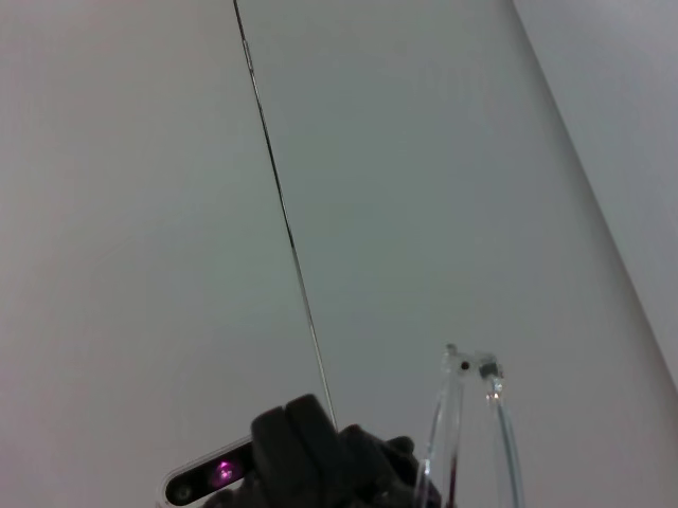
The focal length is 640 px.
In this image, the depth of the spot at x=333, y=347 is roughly sixty-seven centimetres.
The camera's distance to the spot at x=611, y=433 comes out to sixty-six centimetres.
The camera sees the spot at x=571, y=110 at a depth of seventy-two centimetres.
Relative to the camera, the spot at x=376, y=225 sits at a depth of seventy centimetres.
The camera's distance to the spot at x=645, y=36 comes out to fifty-seven centimetres.
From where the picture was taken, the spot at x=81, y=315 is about sixty-seven centimetres away.
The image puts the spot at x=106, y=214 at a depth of sixty-nine centimetres.
